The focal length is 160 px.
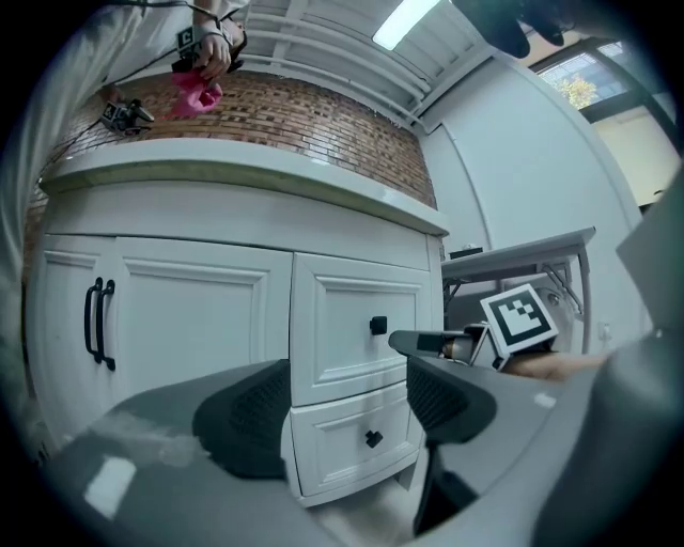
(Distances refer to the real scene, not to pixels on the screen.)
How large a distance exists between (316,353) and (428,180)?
1558 millimetres

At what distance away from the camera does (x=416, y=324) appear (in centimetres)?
29.5

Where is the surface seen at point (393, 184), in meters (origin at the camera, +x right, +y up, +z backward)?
(0.346, 0.616, -0.996)

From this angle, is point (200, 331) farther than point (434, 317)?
No

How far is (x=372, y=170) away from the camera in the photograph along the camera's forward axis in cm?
94.1

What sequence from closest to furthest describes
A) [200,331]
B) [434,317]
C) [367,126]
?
[200,331], [434,317], [367,126]

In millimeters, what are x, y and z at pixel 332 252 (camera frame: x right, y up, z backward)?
(-16, 33, -250)

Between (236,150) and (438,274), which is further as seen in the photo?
(438,274)

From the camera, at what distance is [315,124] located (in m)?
0.84

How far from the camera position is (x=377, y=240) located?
29.0 centimetres

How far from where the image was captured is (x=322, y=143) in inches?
32.58

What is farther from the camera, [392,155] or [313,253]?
[392,155]

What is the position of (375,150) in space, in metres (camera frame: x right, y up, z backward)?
(0.236, 0.907, -0.997)

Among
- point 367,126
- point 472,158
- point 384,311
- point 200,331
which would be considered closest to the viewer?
point 200,331

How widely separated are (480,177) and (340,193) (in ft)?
4.16

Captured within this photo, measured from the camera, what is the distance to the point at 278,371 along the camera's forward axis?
77 millimetres

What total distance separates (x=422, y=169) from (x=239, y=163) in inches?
60.41

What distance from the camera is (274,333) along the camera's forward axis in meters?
0.19

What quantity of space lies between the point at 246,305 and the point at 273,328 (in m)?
0.05

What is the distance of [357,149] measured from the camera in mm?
930

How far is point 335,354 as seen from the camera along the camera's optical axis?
0.22 m

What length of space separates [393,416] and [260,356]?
265mm

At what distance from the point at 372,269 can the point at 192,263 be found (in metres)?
0.27
